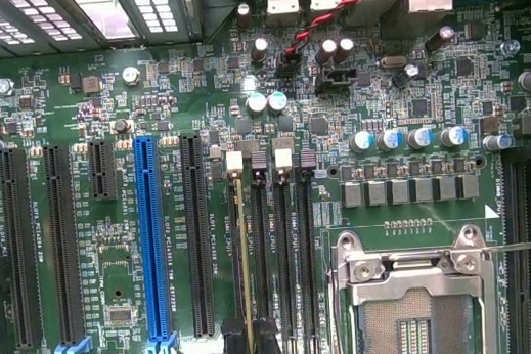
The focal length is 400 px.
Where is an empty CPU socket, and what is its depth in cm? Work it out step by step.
Pixel: (415, 324)
Opposite edges: (354, 320), (494, 313)
Span in the image = sqrt((494 - 354)^2 + (320 - 313)^2) = 140 px
Real span: about 6.5 cm
Depth = focal length * real span / span in the image = 400 * 6.5 / 140 = 18.6 cm
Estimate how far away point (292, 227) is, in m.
0.184
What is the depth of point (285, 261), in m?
0.184
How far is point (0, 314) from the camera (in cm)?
17.8
